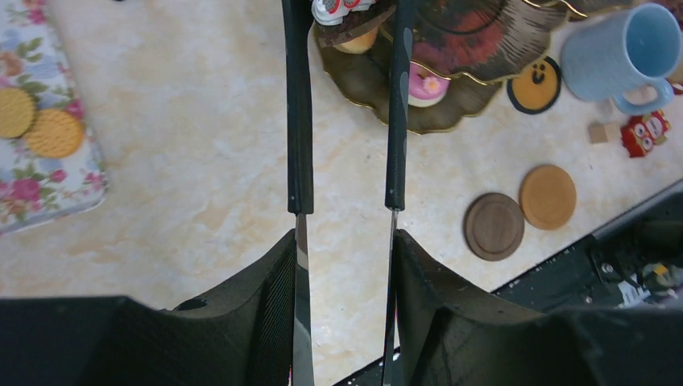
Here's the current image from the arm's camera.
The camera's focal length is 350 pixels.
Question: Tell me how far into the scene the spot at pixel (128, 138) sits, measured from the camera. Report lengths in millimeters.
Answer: ~362 millimeters.

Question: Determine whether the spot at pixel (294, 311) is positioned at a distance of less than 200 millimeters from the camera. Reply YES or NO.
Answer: YES.

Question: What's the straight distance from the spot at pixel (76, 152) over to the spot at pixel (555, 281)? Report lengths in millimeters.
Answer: ~601 millimeters.

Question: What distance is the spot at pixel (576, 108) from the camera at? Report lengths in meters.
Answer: ~0.491 meters.

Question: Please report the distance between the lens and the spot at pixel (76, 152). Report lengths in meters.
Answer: ~0.347 meters.

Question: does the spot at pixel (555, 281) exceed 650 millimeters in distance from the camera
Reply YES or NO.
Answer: NO.

